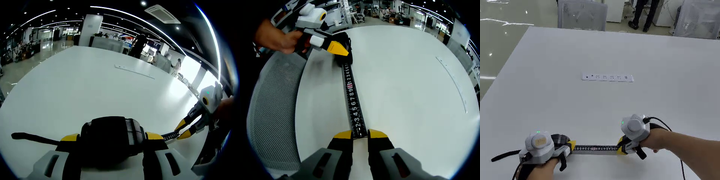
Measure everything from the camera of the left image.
* **Distance (the point at (73,34), the black tape measure case at (109,138)) (centimetres):** 612.1
* **the black tape measure case at (109,138) depth estimate (centimetres):** 6.5
* **the point at (162,47) range from camera (centimetres):** 448.6
* **d_depth(the point at (154,47), the point at (136,130)) (centimetres):** 310.2
* **the point at (168,84) depth from viewpoint (centimetres):** 54.7
* **the point at (73,34) distance to camera (centimetres):** 359.2
* **the point at (54,69) depth estimate (centimetres):** 25.8
